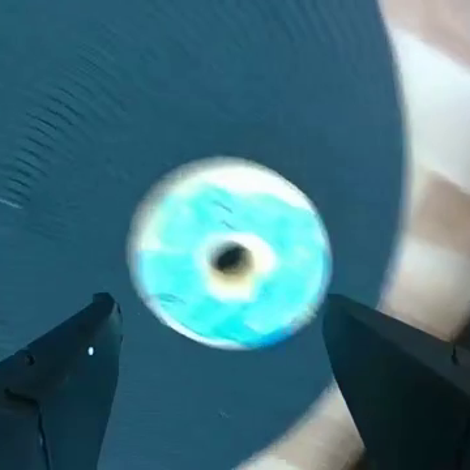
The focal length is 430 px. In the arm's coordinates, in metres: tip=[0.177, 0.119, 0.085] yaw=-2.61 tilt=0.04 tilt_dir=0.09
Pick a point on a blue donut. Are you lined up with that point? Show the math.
Blue donut: pixel (230, 255)
Spot straight below the gripper: (212, 226)
Gap right in the image ~ 0.008 m
Gap up in the image ~ -0.015 m
Image right, in the arm's axes = (cos(yaw), sin(yaw)) = (cos(-2.61), sin(-2.61)) = (-0.862, -0.507)
Image up, in the arm's axes = (-sin(yaw), cos(yaw)) = (0.507, -0.862)
Move = gap right * image right + gap up * image up = 0.008 * (-0.862, -0.507) + (-0.015) * (0.507, -0.862) = (-0.015, 0.009) m
Target = tip + move = (0.177, 0.119) + (-0.015, 0.009) = (0.162, 0.128) m
Length of the move = sqrt((-0.015)**2 + 0.009**2) = 0.017 m
Lined up (within 0.02 m)? 0.017 < 0.02, so yes
